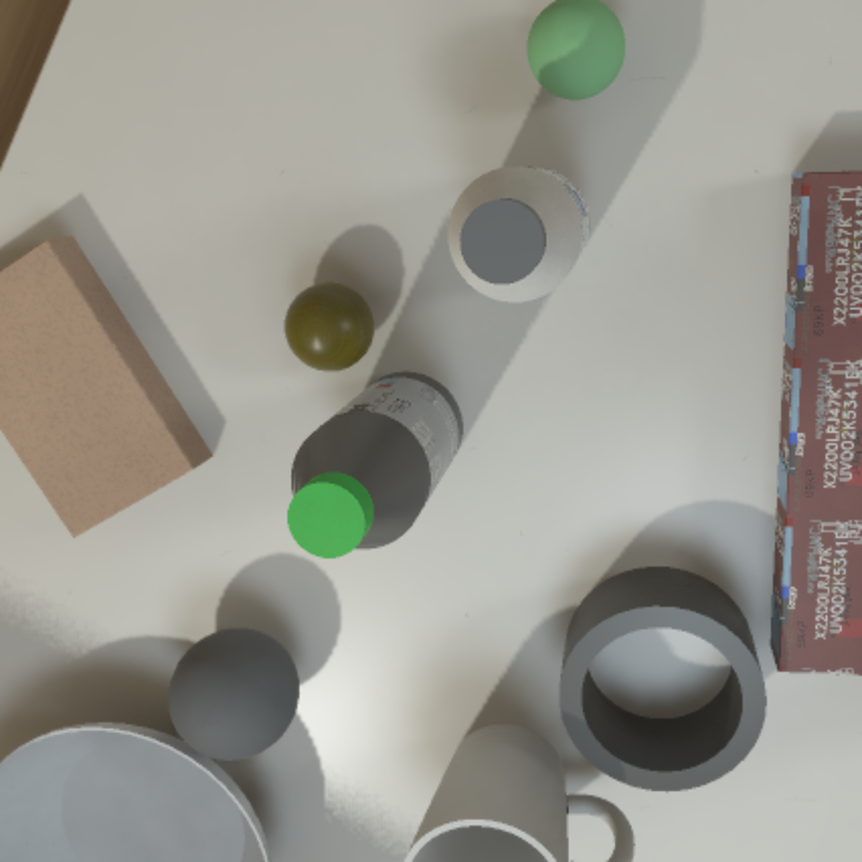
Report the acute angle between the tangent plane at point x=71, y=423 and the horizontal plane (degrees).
Approximately 0°.
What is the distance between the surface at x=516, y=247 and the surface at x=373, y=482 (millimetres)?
Approximately 107 millimetres.
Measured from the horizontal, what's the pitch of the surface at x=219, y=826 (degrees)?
Approximately 0°.
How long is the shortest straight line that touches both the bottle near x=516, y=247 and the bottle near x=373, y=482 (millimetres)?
Approximately 65 millimetres.
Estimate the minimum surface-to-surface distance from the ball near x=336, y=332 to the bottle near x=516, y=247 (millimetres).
Approximately 60 millimetres.
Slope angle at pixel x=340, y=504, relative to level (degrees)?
Approximately 1°.
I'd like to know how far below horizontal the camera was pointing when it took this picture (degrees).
Approximately 71°.
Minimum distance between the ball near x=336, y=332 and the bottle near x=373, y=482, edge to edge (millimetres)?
Approximately 13 millimetres.
